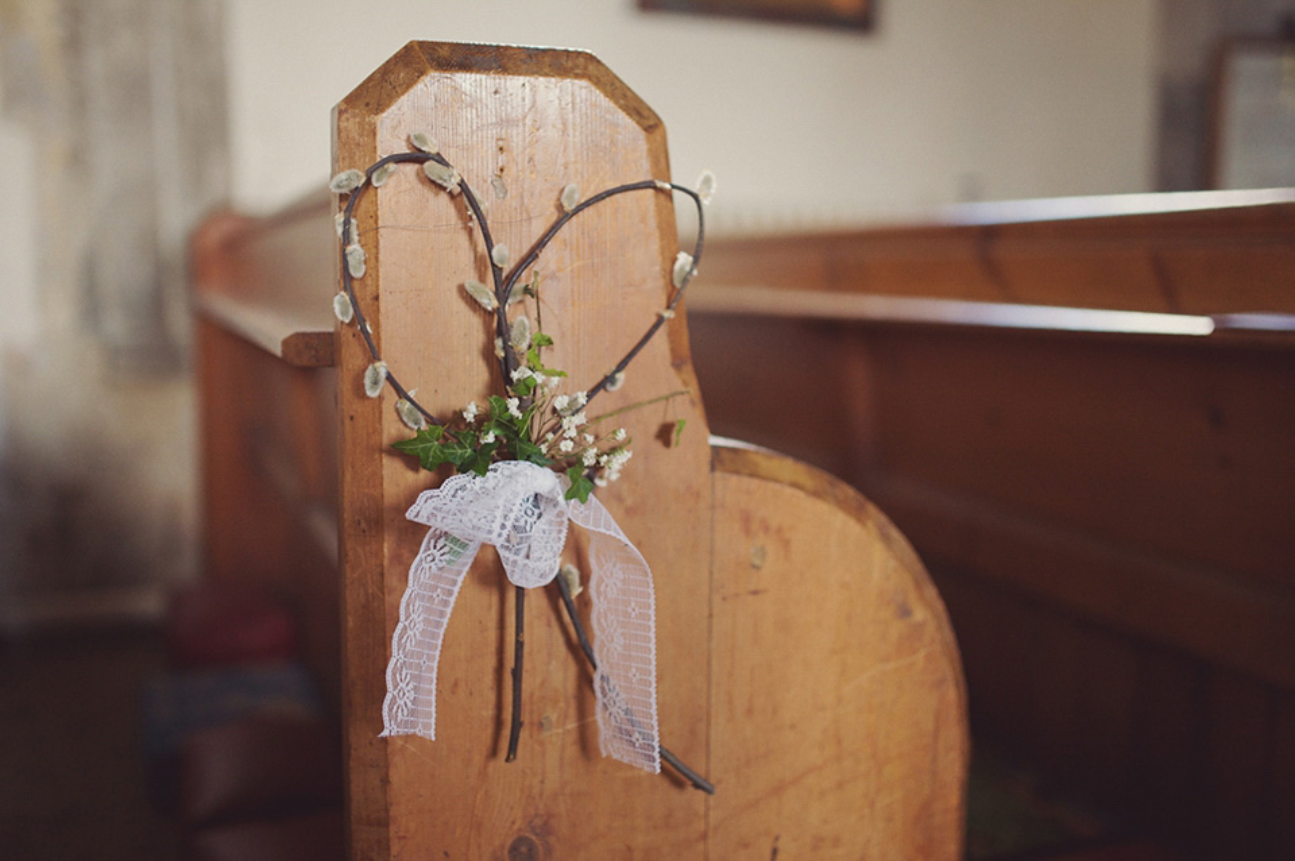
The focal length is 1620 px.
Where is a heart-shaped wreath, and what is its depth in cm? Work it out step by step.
Position in the image: (498, 473)
Opposite edges: (422, 132), (611, 753)
Span in the image = √((611 - 422)² + (753 - 132)²) = 649 px
Physical span ≈ 44.2 cm
Distance = focal length × physical span / span in the image = 1620 × 44.2 / 649 = 110.3 cm
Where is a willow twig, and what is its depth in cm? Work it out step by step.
Position in the image: (594, 664)
Opposite edges: (553, 578), (707, 794)
Span in the image = √((707 - 553)² + (794 - 578)²) = 265 px
Physical span ≈ 19.7 cm
Distance = focal length × physical span / span in the image = 1620 × 19.7 / 265 = 120.4 cm
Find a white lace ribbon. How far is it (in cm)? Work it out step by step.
Position in the image: (528, 563)
Opposite edges: (406, 514), (654, 687)
Span in the image = √((654 - 406)² + (687 - 514)²) = 302 px
Physical span ≈ 20.5 cm
Distance = focal length × physical span / span in the image = 1620 × 20.5 / 302 = 110.0 cm
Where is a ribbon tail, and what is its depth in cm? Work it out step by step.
Position in the image: (621, 640)
Opposite edges: (594, 497), (637, 767)
Span in the image = √((637 - 594)² + (767 - 497)²) = 273 px
Physical span ≈ 19.5 cm
Distance = focal length × physical span / span in the image = 1620 × 19.5 / 273 = 115.7 cm
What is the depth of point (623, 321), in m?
1.17
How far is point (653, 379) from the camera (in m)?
1.18
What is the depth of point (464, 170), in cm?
111.3
